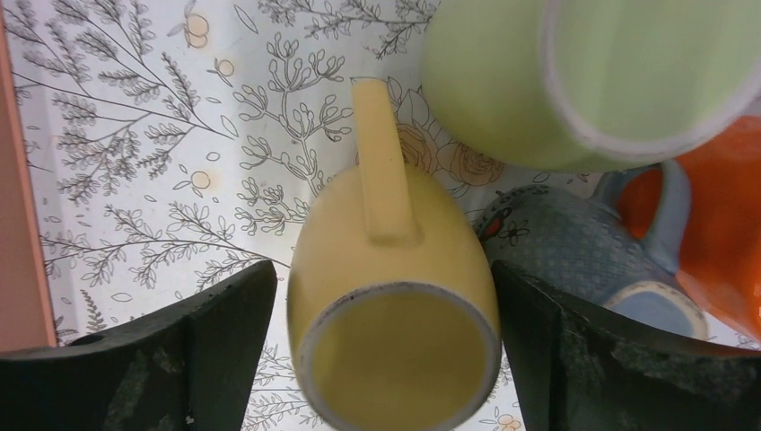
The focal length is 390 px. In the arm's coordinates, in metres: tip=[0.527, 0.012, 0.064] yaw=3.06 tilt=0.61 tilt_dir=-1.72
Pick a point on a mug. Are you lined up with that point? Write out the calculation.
Mug: pixel (395, 314)
Spot straight below the gripper: (382, 267)
Gap right in the picture ≈ 0.003 m
Gap up in the picture ≈ 0.006 m (measured parallel to the ground, though from here the point appears below the landing spot)
Picture right, in the arm's axes = (cos(yaw), sin(yaw)) = (cos(3.06), sin(3.06)) = (-0.997, 0.082)
Picture up, in the arm's axes = (-sin(yaw), cos(yaw)) = (-0.082, -0.997)
Move = gap right × picture right + gap up × picture up = 0.003 × (-0.997, 0.082) + 0.006 × (-0.082, -0.997) = (-0.003, -0.006) m
Target = tip + move = (0.527, 0.012) + (-0.003, -0.006) = (0.524, 0.006) m
Distance to move = √((-0.003)² + (-0.006)²) = 0.007 m
Lined up (within 0.02 m)? 0.007 < 0.02, so yes
